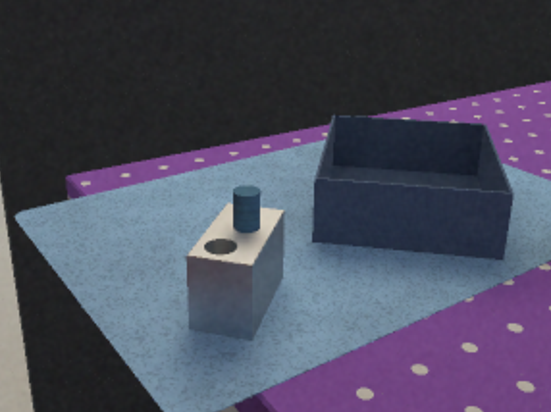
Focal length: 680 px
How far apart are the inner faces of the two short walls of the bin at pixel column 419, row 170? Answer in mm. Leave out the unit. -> 153
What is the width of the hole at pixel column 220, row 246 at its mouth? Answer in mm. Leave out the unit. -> 20
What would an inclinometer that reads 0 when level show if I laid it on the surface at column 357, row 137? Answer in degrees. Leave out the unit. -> 90
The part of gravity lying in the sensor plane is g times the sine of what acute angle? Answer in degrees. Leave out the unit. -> 65
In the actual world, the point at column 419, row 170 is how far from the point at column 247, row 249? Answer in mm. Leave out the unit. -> 291
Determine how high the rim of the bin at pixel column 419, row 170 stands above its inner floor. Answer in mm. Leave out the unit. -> 50
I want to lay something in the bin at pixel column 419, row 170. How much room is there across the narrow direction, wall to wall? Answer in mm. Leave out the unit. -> 132
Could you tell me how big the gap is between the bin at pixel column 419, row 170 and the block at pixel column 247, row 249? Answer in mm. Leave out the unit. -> 56
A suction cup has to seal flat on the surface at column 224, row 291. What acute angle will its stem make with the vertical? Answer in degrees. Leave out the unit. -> 90
